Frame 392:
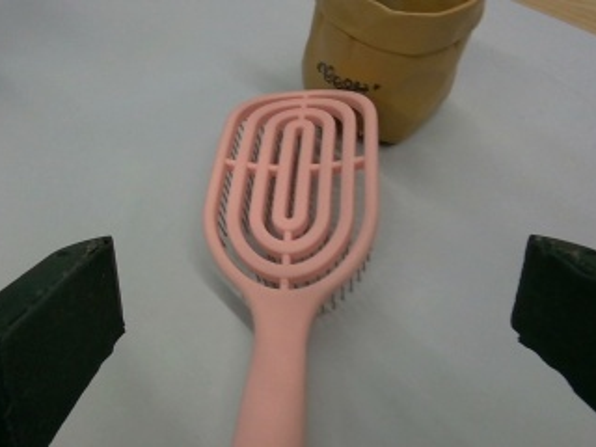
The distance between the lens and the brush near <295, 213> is 0.167 m.
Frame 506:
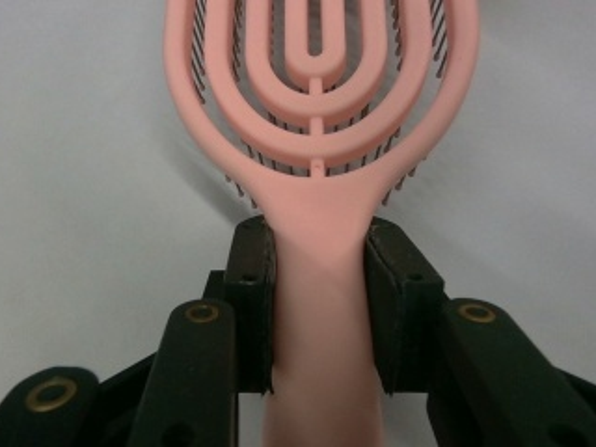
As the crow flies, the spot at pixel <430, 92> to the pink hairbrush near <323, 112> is 0.056 m.
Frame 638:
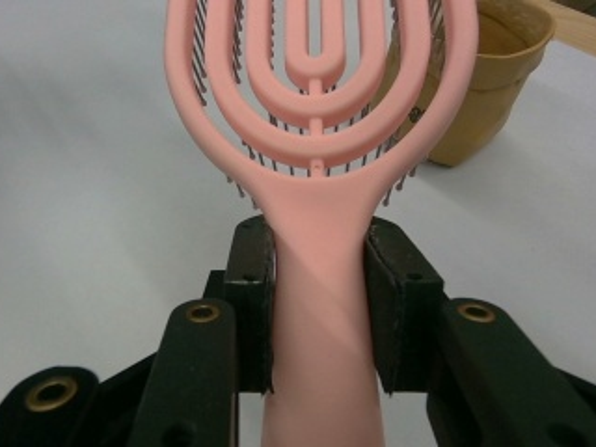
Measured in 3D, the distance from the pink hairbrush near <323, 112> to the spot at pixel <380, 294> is 0.039 m.
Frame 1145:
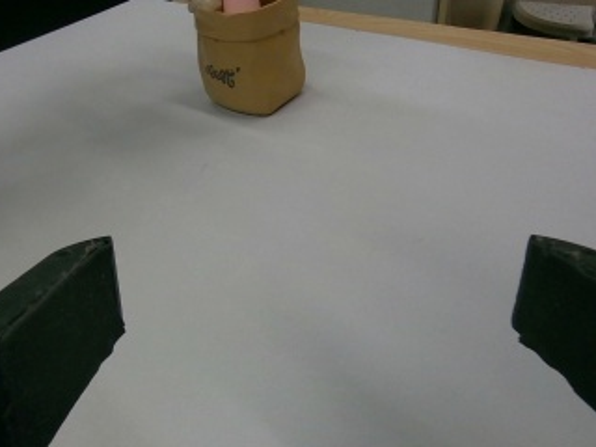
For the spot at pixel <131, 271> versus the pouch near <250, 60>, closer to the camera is the spot at pixel <131, 271>.
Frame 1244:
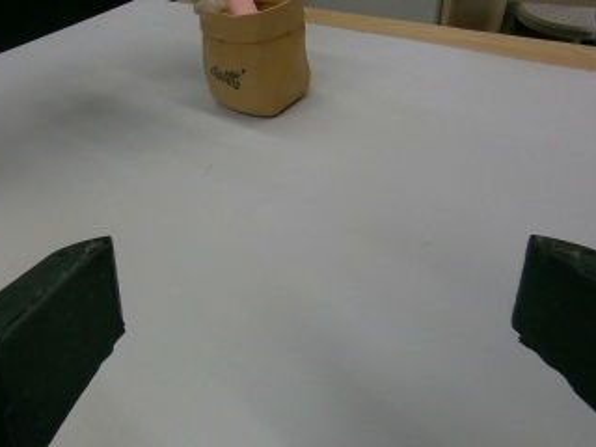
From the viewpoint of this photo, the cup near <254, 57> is 0.278 m away.
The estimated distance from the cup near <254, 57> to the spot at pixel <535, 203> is 0.197 m.
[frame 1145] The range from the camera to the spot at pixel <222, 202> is 0.243 m.
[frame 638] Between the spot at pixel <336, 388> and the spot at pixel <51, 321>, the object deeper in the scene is the spot at pixel <51, 321>.
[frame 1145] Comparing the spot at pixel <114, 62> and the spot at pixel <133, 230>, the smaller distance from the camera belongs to the spot at pixel <133, 230>.
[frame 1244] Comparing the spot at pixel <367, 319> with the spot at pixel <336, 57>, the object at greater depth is the spot at pixel <336, 57>.
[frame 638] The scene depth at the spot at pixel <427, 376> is 0.068 m.
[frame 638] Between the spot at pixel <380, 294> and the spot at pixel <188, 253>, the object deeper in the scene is the spot at pixel <188, 253>.
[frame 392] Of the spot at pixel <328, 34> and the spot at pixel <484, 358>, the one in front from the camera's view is the spot at pixel <484, 358>.
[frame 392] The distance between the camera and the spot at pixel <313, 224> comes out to 0.170 m.
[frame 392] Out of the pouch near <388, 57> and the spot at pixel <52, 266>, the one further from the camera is the pouch near <388, 57>.
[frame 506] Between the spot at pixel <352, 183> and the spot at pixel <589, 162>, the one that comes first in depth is the spot at pixel <352, 183>.
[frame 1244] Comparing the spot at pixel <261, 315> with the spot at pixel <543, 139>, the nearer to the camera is the spot at pixel <261, 315>.
